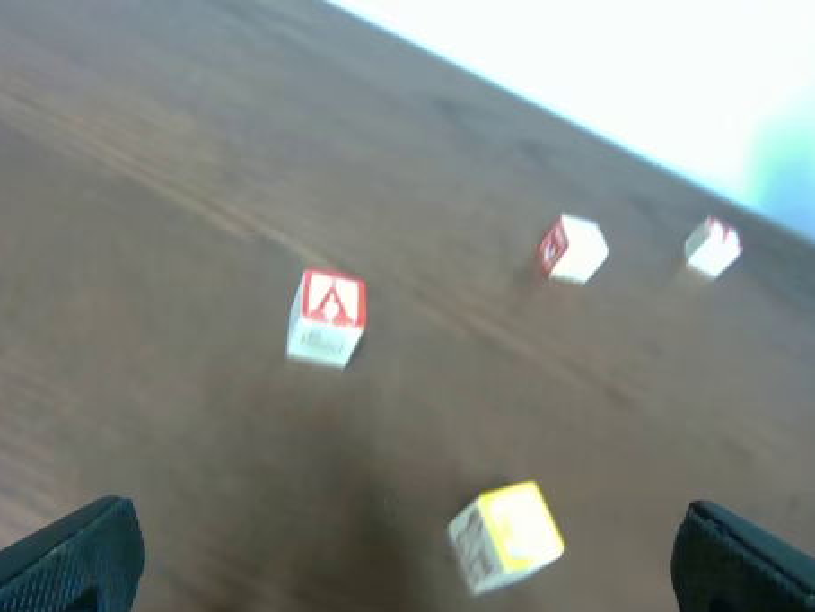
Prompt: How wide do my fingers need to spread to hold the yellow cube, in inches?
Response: approximately 1.7 in

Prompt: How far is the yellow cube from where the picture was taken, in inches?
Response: approximately 8.9 in

